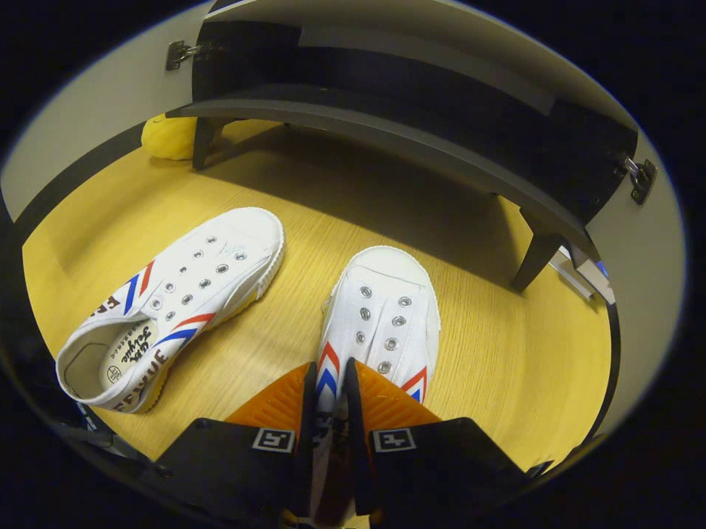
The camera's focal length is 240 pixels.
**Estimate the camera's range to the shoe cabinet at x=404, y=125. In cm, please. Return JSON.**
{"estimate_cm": 15.9}

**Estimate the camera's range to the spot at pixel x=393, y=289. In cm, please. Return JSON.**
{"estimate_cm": 16.2}

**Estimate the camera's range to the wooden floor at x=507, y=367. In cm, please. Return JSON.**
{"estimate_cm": 17.1}

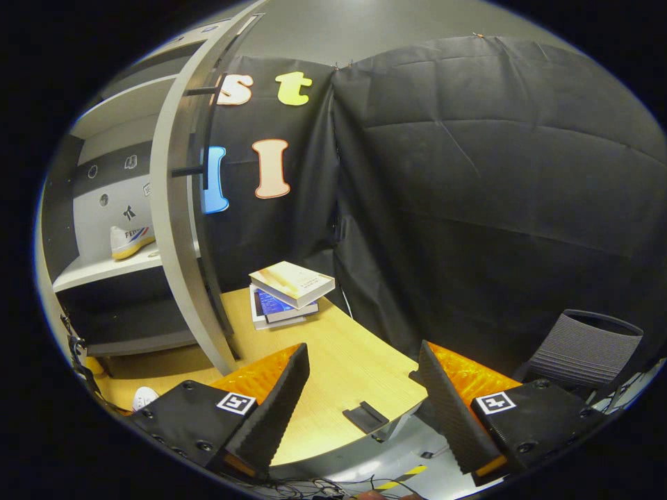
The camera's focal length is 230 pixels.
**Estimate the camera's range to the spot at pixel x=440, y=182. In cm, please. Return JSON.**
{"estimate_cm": 59.7}

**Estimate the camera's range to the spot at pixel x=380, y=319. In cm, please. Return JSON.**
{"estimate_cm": 103.0}

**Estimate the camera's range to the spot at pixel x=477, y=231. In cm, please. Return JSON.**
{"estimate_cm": 54.7}

